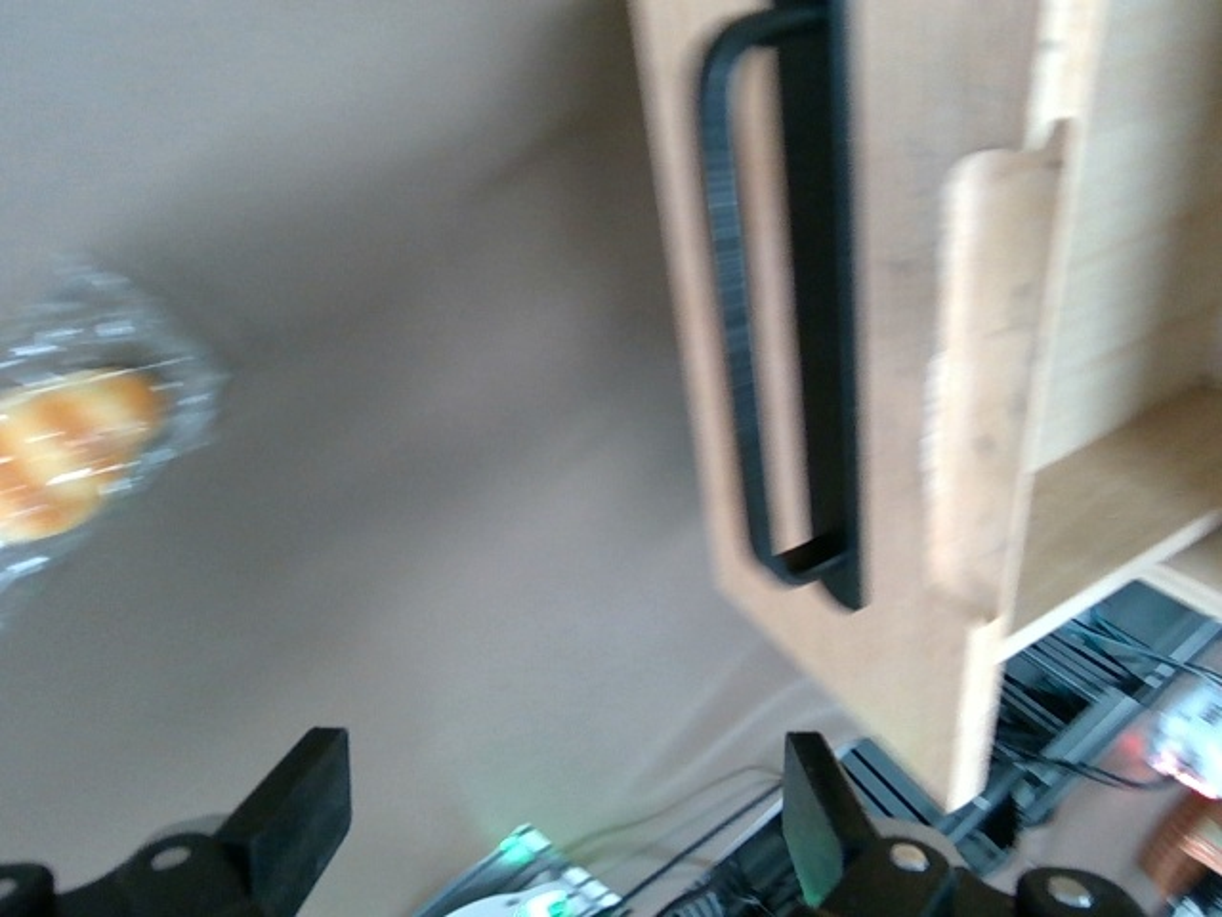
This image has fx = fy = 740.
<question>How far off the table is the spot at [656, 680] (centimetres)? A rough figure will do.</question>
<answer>0 centimetres</answer>
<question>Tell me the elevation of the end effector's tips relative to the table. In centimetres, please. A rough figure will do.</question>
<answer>30 centimetres</answer>
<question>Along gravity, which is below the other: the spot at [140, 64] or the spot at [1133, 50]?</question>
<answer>The spot at [140, 64]</answer>
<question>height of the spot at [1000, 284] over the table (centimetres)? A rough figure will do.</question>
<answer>28 centimetres</answer>
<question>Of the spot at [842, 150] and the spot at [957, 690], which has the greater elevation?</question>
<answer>The spot at [957, 690]</answer>
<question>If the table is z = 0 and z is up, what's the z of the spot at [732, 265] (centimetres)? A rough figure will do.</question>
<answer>21 centimetres</answer>
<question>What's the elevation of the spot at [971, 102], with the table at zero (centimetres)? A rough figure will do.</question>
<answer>27 centimetres</answer>
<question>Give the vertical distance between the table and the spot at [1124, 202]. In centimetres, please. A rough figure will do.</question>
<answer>19 centimetres</answer>
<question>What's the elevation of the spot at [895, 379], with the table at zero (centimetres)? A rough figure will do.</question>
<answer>26 centimetres</answer>
